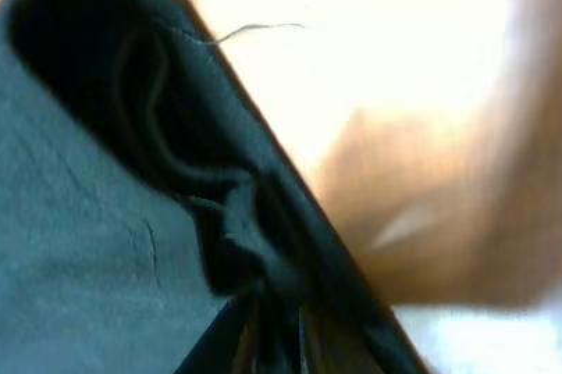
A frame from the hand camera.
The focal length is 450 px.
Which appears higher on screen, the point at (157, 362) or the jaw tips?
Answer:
The jaw tips
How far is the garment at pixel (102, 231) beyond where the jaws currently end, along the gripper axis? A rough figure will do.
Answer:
4 cm
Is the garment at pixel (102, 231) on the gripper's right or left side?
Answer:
Left
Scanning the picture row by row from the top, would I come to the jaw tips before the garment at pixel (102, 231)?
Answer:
No
